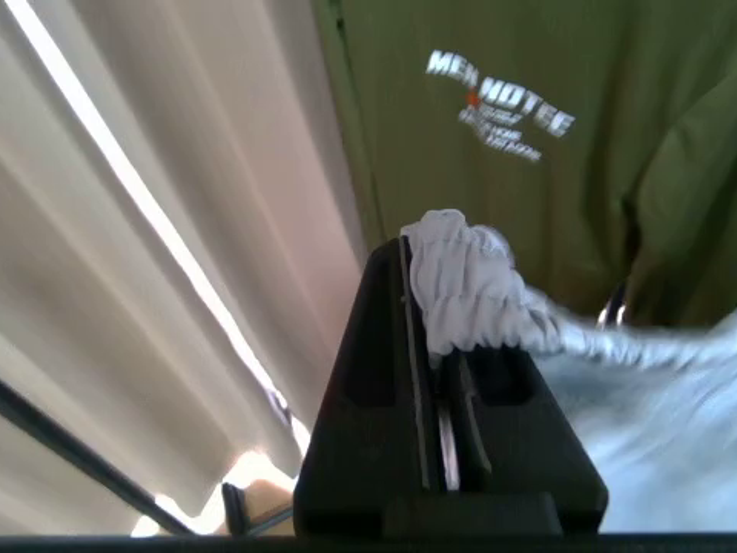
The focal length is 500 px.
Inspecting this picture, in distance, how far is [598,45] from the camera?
0.379 metres

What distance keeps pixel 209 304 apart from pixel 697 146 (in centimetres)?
62.0

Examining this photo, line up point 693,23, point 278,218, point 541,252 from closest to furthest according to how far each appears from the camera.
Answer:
point 693,23 < point 541,252 < point 278,218

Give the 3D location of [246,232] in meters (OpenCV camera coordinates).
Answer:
(-0.168, -0.060, 0.694)

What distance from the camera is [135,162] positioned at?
1.881 feet

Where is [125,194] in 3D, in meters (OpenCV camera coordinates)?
(-0.285, -0.096, 0.592)

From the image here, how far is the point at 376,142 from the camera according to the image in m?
0.626

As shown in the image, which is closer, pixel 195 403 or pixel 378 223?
pixel 378 223

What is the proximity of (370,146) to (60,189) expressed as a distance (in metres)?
0.362

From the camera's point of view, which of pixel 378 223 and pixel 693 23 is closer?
pixel 693 23

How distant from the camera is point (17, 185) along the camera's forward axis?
55.0cm

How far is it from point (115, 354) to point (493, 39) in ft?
2.134

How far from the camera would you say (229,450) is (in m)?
1.019

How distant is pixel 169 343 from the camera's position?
0.778 m

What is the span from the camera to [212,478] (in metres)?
1.019

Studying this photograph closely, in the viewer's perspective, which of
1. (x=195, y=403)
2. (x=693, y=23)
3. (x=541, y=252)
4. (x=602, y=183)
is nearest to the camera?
(x=693, y=23)

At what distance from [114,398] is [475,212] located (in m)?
0.607

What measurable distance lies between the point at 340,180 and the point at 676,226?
0.419 m

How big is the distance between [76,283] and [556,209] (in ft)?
1.927

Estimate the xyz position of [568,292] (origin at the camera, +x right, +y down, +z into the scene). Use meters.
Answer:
(0.225, 0.018, 0.561)

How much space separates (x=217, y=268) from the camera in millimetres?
705

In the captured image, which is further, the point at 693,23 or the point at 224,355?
the point at 224,355

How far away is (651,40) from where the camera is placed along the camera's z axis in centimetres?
34.8
